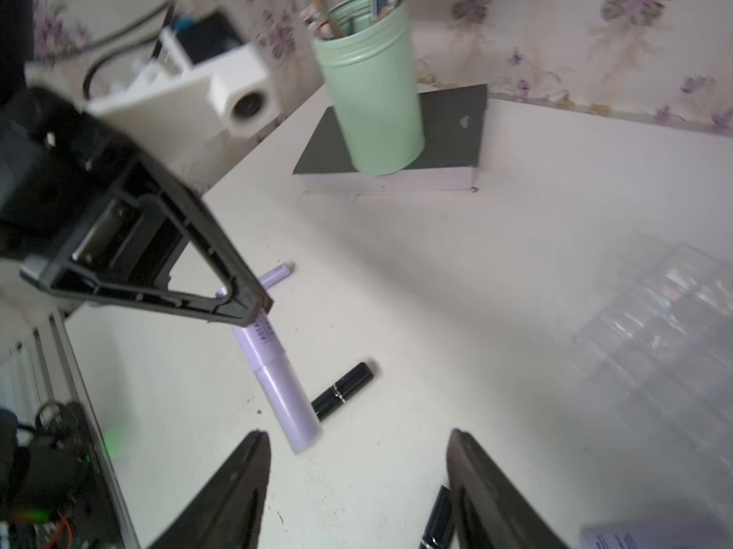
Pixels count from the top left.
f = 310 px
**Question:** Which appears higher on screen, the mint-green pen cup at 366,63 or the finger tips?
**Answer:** The mint-green pen cup at 366,63 is higher in the photo.

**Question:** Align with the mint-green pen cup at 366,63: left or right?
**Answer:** Easy: right.

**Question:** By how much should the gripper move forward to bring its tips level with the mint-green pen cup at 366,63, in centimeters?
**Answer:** Around 30.3 centimeters to go.

